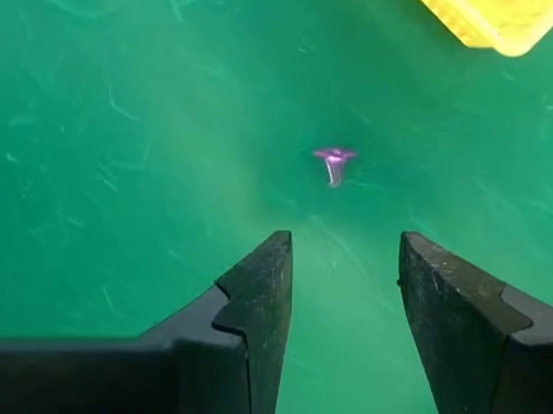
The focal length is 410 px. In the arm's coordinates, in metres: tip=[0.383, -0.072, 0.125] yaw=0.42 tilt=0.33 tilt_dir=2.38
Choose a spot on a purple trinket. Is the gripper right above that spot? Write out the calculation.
Purple trinket: pixel (334, 161)
Spot straight below the gripper: (366, 206)
Offset right in the picture ≈ -0.018 m
Offset up in the picture ≈ 0.024 m
Picture right, in the arm's axes = (cos(yaw), sin(yaw)) = (cos(0.42), sin(0.42)) = (0.913, 0.408)
Picture up, in the arm's axes = (-sin(yaw), cos(yaw)) = (-0.408, 0.913)
Move = offset right · picture right + offset up · picture up = -0.018 · (0.913, 0.408) + 0.024 · (-0.408, 0.913) = (-0.026, 0.015) m
Goal = tip + move = (0.383, -0.072) + (-0.026, 0.015) = (0.357, -0.057) m
Length of the move = √((-0.026)² + 0.015²) = 0.030 m
Lined up (within 0.02 m)? 0.030 ≥ 0.02, so no
